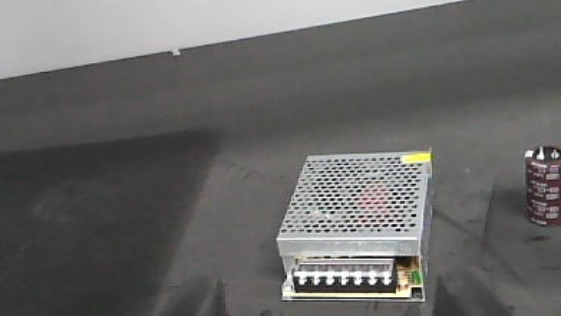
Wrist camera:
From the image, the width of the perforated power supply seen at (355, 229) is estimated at 10 cm.
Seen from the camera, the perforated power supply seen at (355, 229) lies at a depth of 47 cm.
